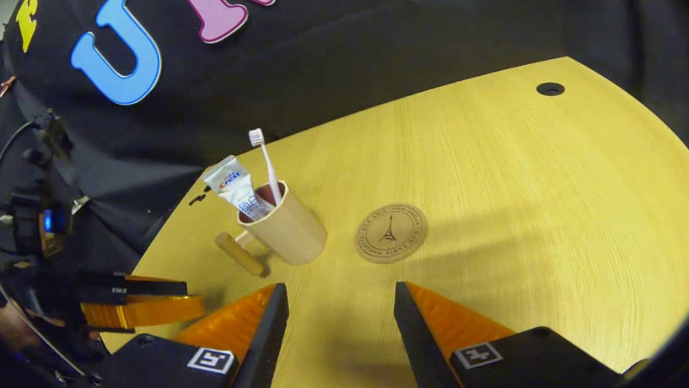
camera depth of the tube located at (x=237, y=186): 30.4 centimeters
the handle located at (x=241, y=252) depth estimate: 30.5 centimeters
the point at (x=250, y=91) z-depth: 52.3 centimeters
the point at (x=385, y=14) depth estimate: 37.5 centimeters
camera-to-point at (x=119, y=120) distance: 54.8 centimeters
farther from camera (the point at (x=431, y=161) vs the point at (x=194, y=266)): The point at (x=194, y=266)
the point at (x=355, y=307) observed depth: 25.9 centimeters
